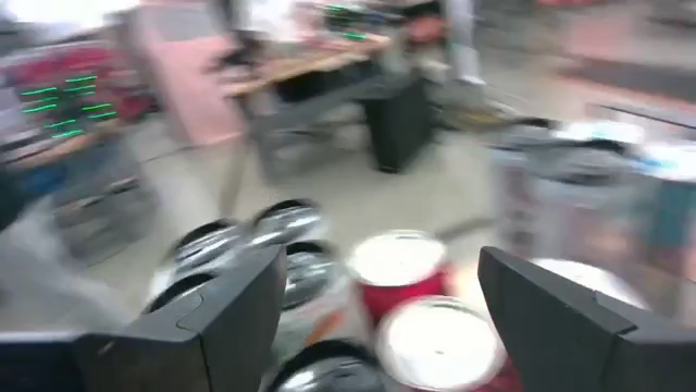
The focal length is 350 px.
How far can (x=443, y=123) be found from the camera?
3074mm

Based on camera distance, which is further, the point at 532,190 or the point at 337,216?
the point at 337,216

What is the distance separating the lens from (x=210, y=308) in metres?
0.066

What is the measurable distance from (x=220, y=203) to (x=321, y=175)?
87.1 cm

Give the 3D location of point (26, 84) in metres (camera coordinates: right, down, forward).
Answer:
(-2.704, -0.956, 2.910)

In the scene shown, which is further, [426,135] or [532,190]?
[426,135]

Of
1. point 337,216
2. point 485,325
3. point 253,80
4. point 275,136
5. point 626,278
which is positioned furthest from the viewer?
point 275,136

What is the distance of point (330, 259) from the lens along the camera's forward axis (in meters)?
0.202

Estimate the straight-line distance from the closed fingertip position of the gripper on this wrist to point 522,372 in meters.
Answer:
0.046

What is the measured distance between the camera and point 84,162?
2.787 metres

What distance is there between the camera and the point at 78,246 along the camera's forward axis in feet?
9.490

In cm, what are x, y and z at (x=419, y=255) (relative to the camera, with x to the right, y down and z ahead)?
(4.4, 3.6, 22.6)

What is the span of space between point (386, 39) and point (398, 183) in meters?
1.115

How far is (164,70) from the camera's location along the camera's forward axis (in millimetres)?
4118

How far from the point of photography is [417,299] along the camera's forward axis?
0.208 meters

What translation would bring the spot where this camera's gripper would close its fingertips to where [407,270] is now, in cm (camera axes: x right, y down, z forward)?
(2.4, 2.5, 10.7)

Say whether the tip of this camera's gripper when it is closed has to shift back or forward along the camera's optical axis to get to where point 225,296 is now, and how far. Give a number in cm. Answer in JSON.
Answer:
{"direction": "back", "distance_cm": 3.9}

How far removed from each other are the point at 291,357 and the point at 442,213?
1.913 metres

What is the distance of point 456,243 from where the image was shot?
5.734 ft

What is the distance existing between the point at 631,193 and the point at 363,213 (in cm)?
201.7

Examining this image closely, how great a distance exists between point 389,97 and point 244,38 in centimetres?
133.5

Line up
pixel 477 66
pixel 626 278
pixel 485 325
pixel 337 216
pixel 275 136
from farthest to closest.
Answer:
pixel 477 66
pixel 275 136
pixel 337 216
pixel 626 278
pixel 485 325

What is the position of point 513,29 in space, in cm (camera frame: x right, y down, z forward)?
(198.5, -206.2, 426.1)

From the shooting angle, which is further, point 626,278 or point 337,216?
point 337,216

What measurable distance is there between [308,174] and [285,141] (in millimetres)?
389

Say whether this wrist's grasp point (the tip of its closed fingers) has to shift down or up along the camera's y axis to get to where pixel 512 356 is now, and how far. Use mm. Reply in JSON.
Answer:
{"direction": "down", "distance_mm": 20}

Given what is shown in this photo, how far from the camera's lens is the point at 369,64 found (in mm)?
2878
